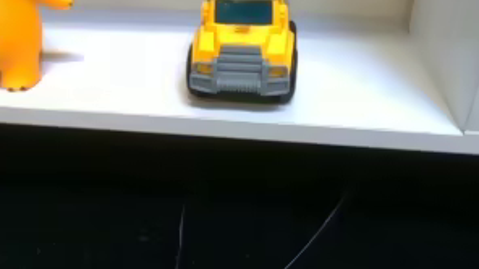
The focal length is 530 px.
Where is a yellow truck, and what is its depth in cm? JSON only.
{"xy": [245, 29], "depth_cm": 28.8}
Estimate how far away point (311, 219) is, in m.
0.363
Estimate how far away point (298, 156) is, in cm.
42.8
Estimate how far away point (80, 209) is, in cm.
37.6
